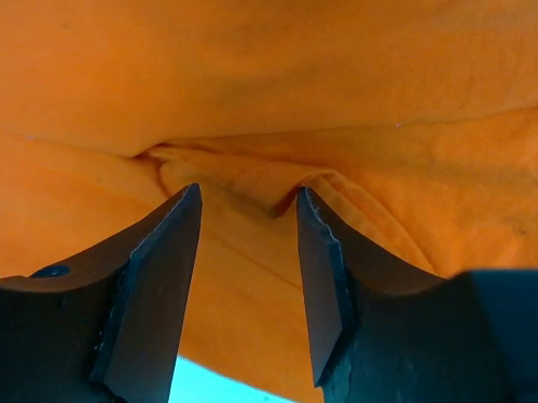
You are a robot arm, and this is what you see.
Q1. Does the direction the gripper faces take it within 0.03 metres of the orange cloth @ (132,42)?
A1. no

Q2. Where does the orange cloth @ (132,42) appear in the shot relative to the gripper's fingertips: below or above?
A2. above

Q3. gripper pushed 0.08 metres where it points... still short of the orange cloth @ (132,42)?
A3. no

